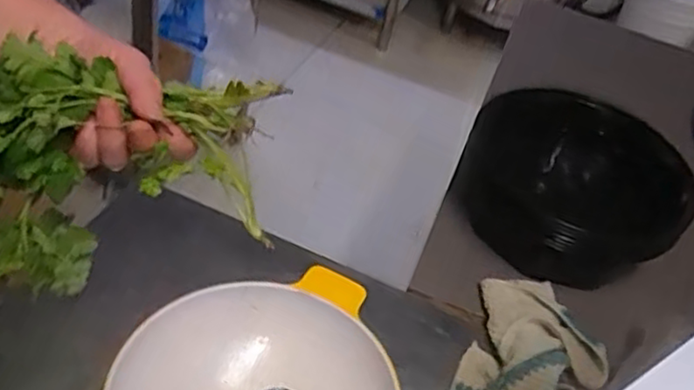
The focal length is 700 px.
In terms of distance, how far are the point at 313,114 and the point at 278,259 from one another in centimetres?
134.3

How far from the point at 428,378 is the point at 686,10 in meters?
2.458

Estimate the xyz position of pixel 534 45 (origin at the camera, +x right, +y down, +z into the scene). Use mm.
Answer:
(331, -262, 1228)

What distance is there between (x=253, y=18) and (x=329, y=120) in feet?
1.234

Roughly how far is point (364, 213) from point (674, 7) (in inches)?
61.51

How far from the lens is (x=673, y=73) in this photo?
3.751 feet

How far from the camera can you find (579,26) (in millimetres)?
1150

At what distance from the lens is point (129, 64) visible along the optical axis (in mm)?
464

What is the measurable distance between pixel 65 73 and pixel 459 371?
37.7cm

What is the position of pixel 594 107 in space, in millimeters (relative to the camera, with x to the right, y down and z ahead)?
(278, -98, 775)

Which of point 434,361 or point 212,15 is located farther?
point 212,15

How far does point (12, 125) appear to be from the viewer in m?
0.444

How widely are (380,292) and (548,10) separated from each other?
724 mm

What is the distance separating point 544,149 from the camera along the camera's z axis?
0.759 m

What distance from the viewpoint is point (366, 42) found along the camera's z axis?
2522 millimetres

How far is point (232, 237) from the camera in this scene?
0.641 m

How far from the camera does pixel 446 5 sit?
8.427ft

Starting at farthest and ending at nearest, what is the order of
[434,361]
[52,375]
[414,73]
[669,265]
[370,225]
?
[414,73], [370,225], [669,265], [434,361], [52,375]

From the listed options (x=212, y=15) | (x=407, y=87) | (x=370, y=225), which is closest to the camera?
(x=212, y=15)

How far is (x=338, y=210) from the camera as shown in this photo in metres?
1.843

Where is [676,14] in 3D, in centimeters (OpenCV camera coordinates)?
(123.2, -67.4, 259.2)

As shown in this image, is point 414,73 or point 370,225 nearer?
point 370,225
